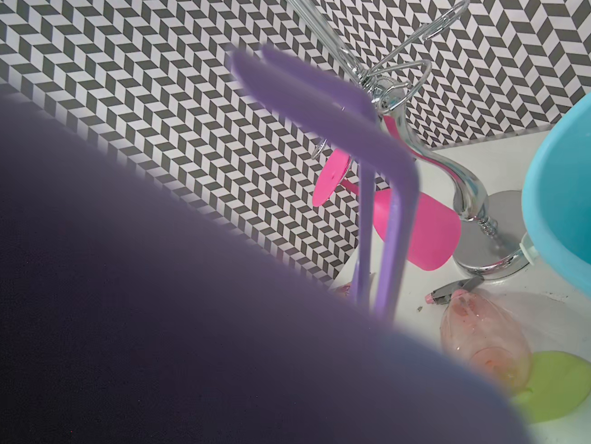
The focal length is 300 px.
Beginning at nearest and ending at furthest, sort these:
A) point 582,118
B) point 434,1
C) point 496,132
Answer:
point 582,118, point 434,1, point 496,132

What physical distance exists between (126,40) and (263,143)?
0.31 metres

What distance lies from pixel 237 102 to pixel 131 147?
232 mm

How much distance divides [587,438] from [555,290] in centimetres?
13.8

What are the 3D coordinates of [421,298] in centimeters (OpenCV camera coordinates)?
(20.4, 11.4, 46.2)

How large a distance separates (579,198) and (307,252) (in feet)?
2.03

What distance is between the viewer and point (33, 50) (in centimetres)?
60.2

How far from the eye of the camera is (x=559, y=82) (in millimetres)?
419

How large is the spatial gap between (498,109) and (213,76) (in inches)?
23.43

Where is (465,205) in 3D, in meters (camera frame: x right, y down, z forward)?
(0.237, -0.021, 0.390)

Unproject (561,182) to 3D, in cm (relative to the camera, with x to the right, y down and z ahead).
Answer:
(21.5, -3.0, 21.5)

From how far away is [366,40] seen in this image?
2.162 feet

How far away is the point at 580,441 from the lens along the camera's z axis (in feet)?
0.75

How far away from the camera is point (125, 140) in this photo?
2.157 ft

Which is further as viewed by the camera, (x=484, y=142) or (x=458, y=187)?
(x=484, y=142)

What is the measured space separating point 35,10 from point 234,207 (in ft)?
1.53

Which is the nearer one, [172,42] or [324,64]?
[172,42]

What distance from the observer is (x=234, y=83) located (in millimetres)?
698

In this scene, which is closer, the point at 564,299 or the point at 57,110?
the point at 564,299

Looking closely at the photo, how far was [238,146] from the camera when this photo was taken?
0.72 meters

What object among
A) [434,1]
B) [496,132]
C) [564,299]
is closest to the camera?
[564,299]

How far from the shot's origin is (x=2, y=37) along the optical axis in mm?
589

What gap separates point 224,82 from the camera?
27.30 inches
